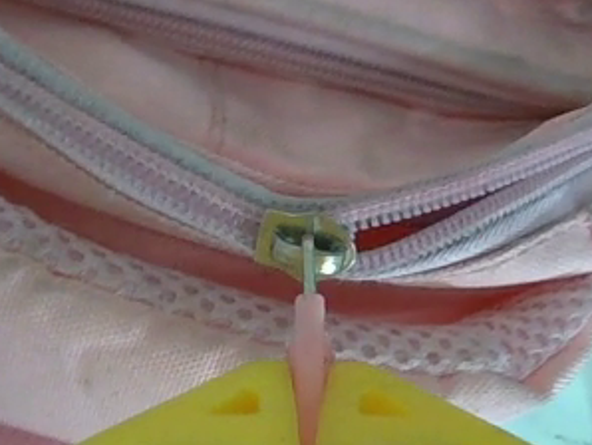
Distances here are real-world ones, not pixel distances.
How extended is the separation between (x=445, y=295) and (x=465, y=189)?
0.019 metres

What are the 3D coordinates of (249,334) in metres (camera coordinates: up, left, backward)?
(-0.019, 0.008, -0.133)

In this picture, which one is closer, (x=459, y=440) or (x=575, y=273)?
(x=459, y=440)

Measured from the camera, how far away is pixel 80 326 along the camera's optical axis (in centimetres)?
13.0

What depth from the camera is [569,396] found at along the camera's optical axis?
0.890 feet

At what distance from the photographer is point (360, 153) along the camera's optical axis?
16.8 cm

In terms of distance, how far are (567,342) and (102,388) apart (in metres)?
0.085

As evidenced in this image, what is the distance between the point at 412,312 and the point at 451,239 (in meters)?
0.015

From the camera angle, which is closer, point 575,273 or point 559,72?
point 575,273

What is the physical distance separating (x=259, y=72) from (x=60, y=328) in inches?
2.89

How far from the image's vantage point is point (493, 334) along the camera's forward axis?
0.459ft

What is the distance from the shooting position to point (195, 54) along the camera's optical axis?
0.170 metres

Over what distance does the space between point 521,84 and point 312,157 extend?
5.6 cm

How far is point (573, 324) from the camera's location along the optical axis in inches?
5.73

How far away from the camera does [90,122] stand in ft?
0.415

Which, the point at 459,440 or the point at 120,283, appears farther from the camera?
the point at 120,283

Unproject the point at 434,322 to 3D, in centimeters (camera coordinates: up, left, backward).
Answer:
(-1.8, -2.4, -13.9)

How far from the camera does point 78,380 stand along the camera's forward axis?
0.440 feet

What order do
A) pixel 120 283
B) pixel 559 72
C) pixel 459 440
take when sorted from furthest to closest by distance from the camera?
pixel 559 72
pixel 120 283
pixel 459 440

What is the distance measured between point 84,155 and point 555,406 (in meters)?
0.202

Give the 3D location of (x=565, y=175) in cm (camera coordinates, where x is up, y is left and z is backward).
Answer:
(0.9, -4.9, -14.1)

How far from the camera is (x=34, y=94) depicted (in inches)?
4.98

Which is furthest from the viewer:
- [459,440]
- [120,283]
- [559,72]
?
[559,72]
